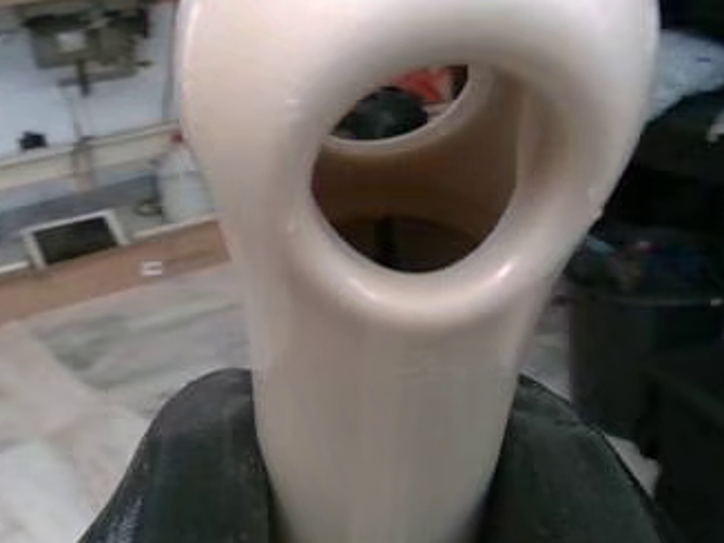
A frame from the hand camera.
Query: depth from camera for the surface at (319, 457)
Result: About 2.8 inches.
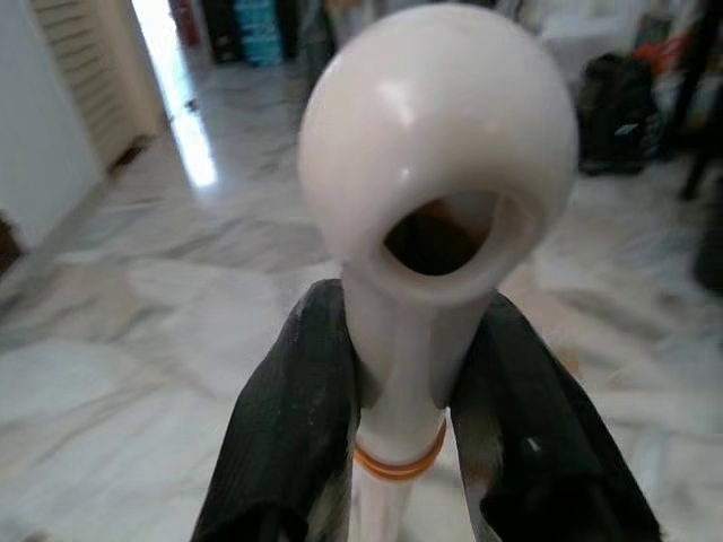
Query: depth from camera for the surface at (111, 457)
Result: About 37.5 inches.
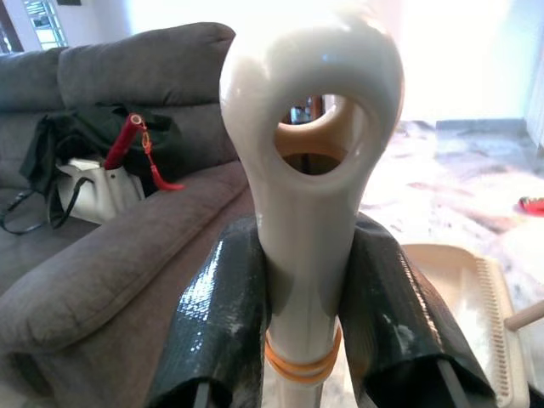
Query: depth from camera for the surface at (57, 156)
Result: About 39.1 inches.
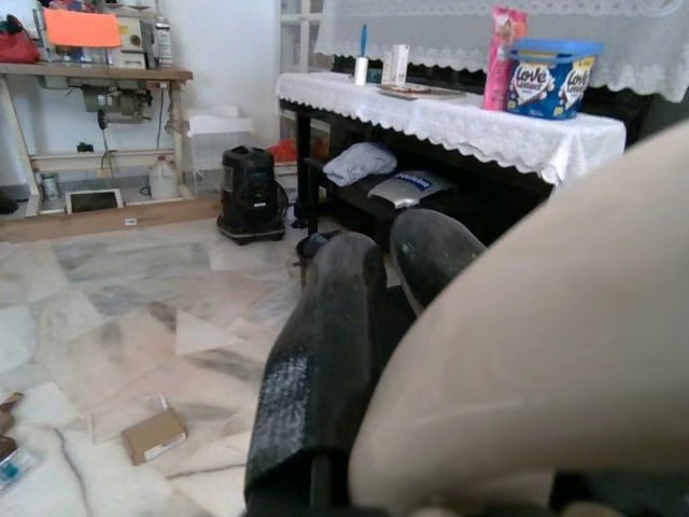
Query: depth from camera for the surface at (608, 441)
Result: About 2.2 inches.
